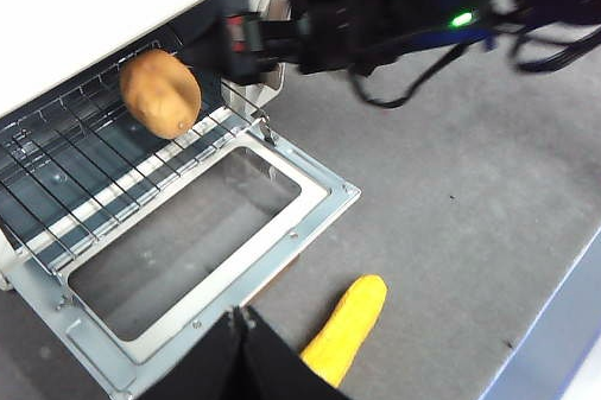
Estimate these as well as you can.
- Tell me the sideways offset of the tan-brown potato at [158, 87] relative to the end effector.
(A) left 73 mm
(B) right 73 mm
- A
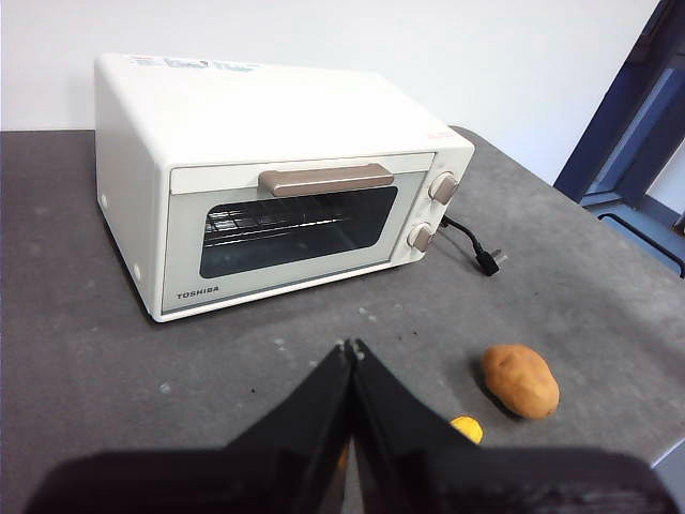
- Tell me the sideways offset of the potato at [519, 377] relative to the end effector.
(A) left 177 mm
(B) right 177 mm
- B
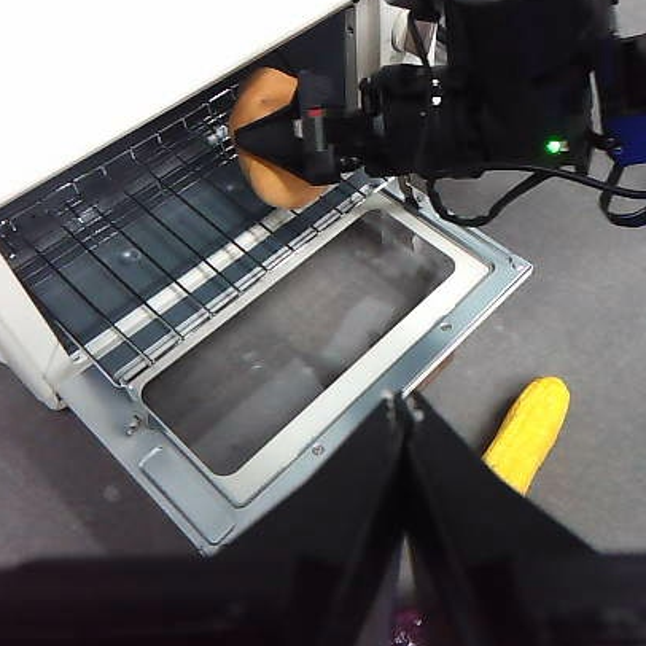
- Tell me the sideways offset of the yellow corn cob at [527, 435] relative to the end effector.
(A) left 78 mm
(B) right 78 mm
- B
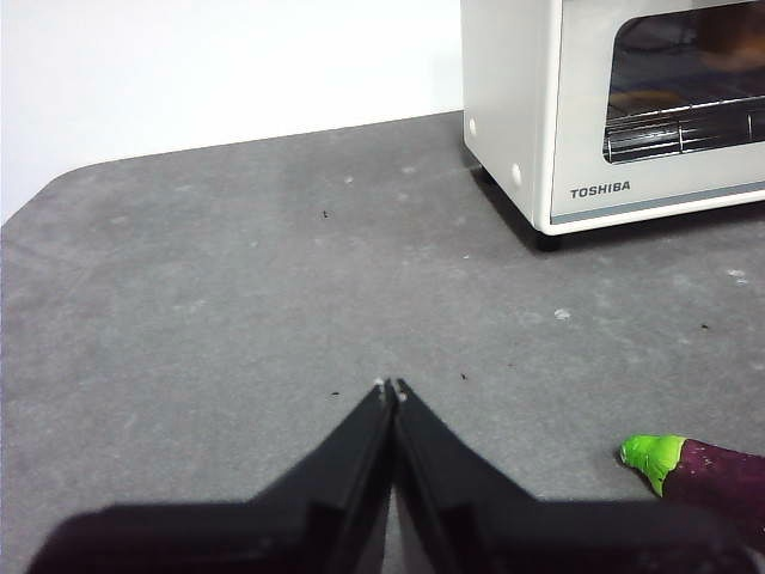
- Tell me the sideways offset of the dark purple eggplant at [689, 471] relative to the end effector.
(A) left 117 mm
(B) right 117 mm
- B
